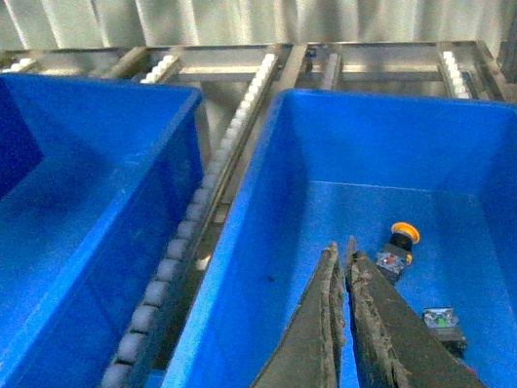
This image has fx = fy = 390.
From fingertips to the yellow button at column 400, row 245, what's the distance (centimetres)? 44.3 cm.
